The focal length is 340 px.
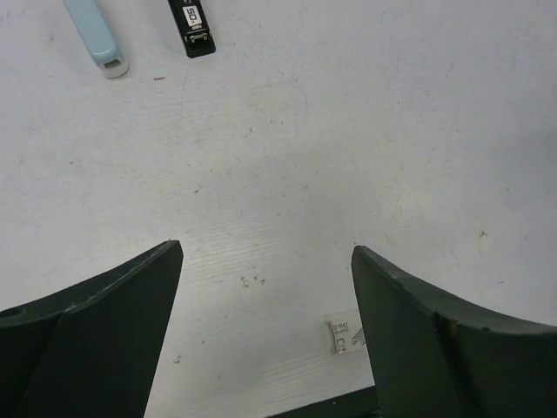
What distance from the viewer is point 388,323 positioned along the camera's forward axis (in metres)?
0.099

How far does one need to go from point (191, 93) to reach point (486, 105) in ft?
1.073

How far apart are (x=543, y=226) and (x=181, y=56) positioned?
0.425 meters

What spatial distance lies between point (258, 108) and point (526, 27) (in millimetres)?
348

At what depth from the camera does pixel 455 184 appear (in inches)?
14.07

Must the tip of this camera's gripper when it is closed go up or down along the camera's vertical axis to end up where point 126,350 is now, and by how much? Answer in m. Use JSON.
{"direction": "down", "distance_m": 0.023}

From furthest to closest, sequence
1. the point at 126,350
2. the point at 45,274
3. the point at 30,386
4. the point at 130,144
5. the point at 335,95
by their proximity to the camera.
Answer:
the point at 335,95, the point at 130,144, the point at 45,274, the point at 126,350, the point at 30,386

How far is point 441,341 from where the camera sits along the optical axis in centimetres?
6.7

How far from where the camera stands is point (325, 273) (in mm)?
326

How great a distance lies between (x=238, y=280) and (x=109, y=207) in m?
0.142

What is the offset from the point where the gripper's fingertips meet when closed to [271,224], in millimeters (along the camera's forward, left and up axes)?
(184, 0, 6)

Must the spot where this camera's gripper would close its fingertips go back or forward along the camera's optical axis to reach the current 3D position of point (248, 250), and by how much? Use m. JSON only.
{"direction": "forward", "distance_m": 0.176}

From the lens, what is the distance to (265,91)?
1.201 feet

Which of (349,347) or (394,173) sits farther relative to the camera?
(394,173)

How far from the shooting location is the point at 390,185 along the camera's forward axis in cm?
35.2

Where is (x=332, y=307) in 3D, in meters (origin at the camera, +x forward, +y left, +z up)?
(0.319, -0.052, -0.088)

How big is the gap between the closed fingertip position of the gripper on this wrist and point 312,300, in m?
0.186

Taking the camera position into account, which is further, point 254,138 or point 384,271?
point 254,138

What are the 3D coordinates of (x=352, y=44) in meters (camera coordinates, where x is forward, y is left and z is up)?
(0.389, -0.087, 0.192)

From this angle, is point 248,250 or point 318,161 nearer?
point 248,250

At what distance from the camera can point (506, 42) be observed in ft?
1.332

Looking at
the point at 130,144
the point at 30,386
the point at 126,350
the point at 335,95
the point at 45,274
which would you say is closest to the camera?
the point at 30,386

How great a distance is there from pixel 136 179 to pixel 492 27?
44.9cm

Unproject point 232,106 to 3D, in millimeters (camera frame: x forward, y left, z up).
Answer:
(359, 46, 111)

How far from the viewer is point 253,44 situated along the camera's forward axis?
0.379 m

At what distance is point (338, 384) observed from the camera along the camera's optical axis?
304mm

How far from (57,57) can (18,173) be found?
5.15 inches
